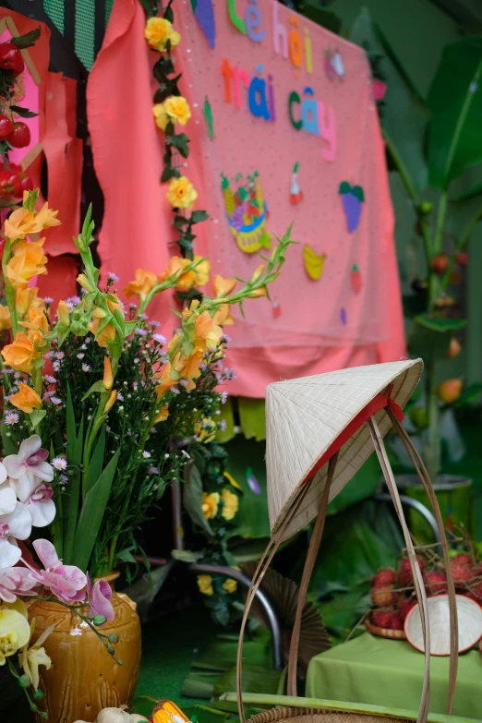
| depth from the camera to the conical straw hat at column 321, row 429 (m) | 2.24 |
